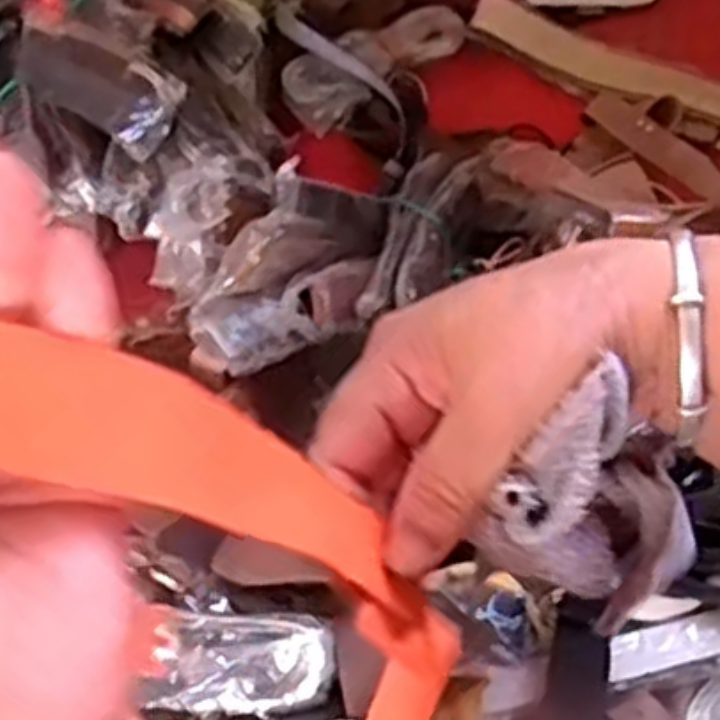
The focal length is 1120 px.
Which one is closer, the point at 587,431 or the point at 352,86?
the point at 587,431

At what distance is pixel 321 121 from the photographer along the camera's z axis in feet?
3.232

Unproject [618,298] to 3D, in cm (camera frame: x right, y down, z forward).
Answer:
(7.1, -1.7, 30.6)

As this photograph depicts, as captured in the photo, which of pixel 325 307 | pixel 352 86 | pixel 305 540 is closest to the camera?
pixel 305 540

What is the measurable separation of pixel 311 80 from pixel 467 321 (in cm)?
71.8

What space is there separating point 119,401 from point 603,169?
0.730 meters

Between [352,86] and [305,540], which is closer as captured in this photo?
[305,540]

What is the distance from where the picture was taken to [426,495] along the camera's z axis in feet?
1.018

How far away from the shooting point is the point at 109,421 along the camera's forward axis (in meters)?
0.256

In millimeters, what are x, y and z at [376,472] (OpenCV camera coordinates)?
(5, 33, 329)

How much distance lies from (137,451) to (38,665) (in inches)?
2.00

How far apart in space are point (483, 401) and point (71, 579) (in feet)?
0.382

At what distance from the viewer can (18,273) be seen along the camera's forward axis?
255 millimetres

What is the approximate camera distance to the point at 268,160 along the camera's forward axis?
941 mm

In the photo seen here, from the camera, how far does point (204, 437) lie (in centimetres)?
27.1

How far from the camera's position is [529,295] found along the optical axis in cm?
30.7

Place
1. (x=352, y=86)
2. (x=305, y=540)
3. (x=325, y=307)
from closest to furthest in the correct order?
(x=305, y=540) < (x=325, y=307) < (x=352, y=86)

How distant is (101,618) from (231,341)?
451 millimetres

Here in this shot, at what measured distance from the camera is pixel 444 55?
1.035m

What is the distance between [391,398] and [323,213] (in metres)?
0.430

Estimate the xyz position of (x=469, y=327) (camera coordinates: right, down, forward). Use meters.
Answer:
(0.030, -0.009, 0.308)

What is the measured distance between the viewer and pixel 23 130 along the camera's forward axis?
926 mm
